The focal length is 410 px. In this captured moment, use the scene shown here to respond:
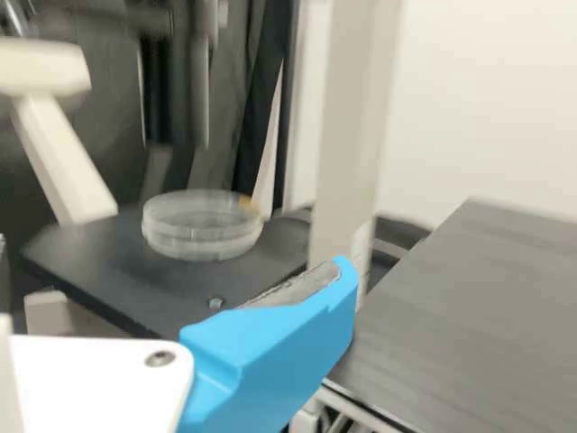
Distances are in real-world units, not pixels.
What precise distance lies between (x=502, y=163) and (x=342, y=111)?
2.306ft

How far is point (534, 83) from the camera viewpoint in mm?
733

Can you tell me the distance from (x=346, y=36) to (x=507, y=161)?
70.7 cm

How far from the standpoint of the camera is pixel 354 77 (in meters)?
0.20

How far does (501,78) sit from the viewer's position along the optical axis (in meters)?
0.76

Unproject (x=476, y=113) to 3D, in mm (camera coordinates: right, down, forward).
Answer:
(368, -201, 799)

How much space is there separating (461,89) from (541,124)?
15.8 centimetres

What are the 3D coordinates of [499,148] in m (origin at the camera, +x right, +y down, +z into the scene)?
(0.409, -0.131, 0.793)

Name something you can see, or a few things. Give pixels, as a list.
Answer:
- dish [199, 225]

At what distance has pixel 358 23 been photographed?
19.9 cm

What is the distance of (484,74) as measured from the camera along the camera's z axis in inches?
30.45

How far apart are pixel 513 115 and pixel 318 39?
0.47 metres

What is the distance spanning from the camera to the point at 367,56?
20.0cm

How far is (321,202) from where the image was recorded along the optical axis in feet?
0.76

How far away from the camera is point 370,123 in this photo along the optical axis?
0.22 metres
